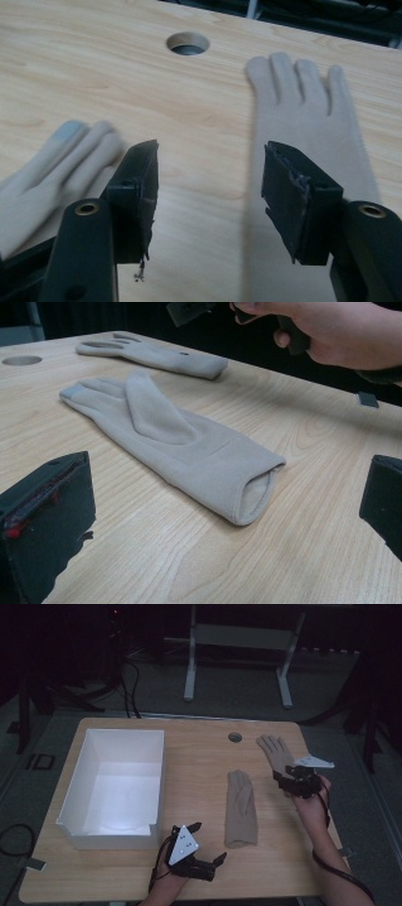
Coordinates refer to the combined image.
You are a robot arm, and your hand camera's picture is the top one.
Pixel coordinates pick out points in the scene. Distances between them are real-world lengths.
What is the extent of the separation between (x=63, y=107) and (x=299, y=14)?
1.71m

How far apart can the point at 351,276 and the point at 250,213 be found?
0.393 feet

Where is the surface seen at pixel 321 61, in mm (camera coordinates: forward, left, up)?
(302, -129, 97)

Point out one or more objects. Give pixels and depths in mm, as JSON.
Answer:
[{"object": "glove", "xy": [314, 120], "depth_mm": 218}]

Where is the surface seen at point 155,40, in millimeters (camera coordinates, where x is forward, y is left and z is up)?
(310, 53, 126)

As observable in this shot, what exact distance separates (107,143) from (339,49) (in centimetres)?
27.7

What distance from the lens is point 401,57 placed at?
0.31 m

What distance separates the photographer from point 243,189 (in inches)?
7.72

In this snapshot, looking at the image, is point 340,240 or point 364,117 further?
point 364,117

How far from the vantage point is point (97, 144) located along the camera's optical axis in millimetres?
199

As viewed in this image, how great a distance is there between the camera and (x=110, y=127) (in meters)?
0.21

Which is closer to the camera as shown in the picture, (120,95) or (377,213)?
(377,213)

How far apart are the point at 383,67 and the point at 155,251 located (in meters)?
0.30

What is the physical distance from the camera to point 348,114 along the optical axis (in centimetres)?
22.6

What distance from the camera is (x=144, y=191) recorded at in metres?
0.08

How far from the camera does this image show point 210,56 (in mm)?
296

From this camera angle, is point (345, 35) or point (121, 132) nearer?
point (121, 132)

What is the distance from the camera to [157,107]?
24.2cm
